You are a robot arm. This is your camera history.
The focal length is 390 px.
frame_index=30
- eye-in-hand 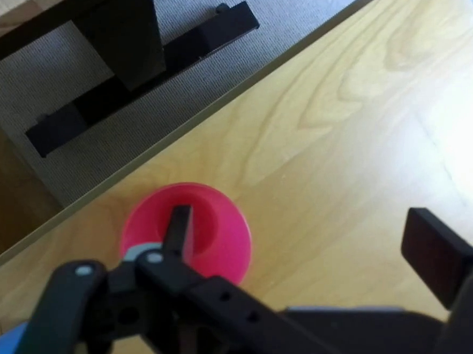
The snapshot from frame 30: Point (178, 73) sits 0.976m from the camera.
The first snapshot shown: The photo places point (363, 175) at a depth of 0.330m.
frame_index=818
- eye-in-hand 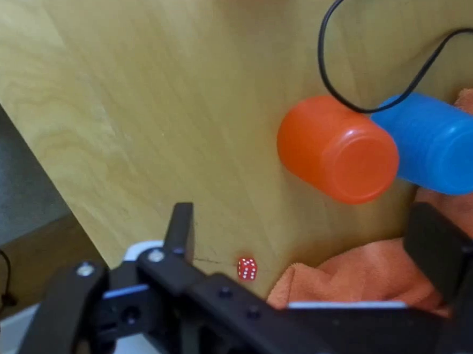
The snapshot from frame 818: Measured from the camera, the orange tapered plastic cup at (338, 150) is 0.267m away.
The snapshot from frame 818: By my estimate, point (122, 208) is 0.342m from the camera.
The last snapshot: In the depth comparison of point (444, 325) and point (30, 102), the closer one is point (444, 325).
